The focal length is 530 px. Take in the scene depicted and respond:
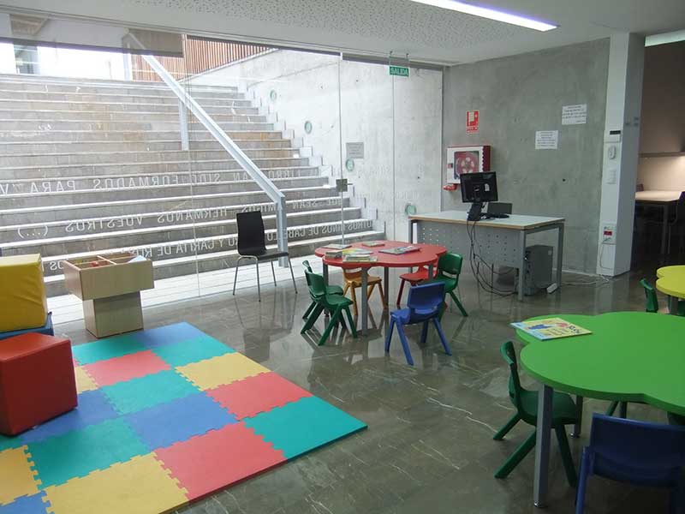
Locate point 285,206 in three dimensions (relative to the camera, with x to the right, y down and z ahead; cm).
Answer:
(-82, -72, 765)

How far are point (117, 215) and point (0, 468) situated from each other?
4144mm

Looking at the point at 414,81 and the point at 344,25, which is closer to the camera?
the point at 344,25

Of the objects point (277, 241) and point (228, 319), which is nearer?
point (228, 319)

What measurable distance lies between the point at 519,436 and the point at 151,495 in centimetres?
217

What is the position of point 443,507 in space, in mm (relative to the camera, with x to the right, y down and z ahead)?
(508, 1254, 2654)

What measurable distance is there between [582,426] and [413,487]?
4.32ft

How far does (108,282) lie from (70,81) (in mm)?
2577

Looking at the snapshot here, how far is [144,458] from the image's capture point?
3139 millimetres

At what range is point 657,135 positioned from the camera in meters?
10.1

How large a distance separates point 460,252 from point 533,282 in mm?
1038

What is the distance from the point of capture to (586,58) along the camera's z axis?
706 cm

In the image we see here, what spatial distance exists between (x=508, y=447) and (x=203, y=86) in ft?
18.9

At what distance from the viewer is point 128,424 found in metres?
3.55

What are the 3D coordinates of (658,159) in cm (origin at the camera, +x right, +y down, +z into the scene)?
(608, -187, 1022)

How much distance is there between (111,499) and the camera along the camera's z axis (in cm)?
277

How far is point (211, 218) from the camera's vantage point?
734 cm

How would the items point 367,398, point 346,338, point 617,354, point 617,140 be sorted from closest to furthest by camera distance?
point 617,354 → point 367,398 → point 346,338 → point 617,140

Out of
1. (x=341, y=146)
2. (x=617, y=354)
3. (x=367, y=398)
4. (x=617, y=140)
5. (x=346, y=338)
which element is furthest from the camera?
(x=341, y=146)

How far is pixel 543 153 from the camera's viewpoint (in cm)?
770

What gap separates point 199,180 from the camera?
712 cm

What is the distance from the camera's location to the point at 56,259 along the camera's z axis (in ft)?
20.7

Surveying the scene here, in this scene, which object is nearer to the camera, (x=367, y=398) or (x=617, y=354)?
(x=617, y=354)
